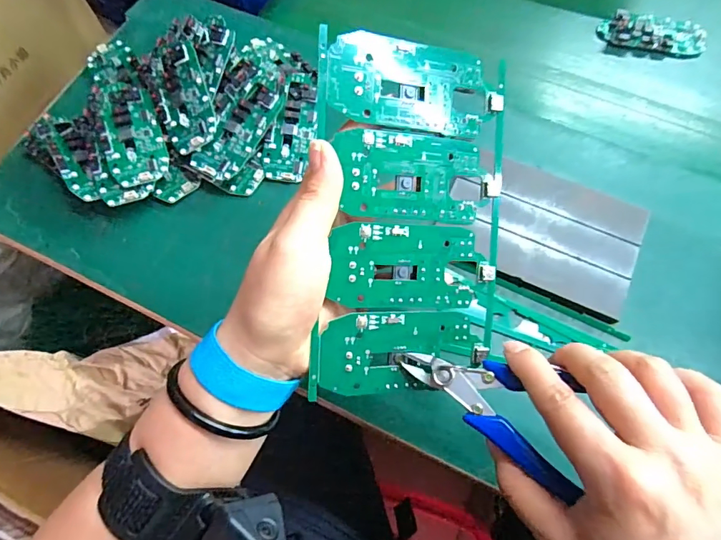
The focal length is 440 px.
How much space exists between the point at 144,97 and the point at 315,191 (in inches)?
9.78

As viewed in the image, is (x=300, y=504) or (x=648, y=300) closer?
(x=648, y=300)

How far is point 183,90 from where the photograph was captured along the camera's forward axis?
357 mm

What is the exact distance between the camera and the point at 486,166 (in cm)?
24.9

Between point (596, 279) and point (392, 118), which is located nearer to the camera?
point (392, 118)

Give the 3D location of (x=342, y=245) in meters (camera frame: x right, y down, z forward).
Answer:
(-0.009, -0.013, 0.228)

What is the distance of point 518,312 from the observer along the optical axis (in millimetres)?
326

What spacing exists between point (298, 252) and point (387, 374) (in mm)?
90

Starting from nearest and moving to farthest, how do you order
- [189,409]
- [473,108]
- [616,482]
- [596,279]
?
1. [616,482]
2. [189,409]
3. [473,108]
4. [596,279]

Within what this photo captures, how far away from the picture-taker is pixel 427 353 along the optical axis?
0.821 feet

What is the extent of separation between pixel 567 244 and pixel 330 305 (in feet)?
0.67

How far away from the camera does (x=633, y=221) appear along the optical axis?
34.4 cm

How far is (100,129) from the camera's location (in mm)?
351

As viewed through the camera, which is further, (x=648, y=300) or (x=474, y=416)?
(x=648, y=300)

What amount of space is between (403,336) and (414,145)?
105mm

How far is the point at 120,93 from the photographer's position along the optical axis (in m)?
0.36

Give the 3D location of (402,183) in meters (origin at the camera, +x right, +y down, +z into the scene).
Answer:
(0.023, -0.047, 0.237)

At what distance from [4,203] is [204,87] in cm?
19.5

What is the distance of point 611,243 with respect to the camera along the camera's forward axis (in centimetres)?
33.8

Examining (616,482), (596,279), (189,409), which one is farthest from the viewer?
(596,279)

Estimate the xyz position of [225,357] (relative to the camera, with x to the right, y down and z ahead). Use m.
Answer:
(-0.064, 0.041, 0.207)

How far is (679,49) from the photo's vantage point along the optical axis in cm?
41.6

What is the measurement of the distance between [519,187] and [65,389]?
521 millimetres
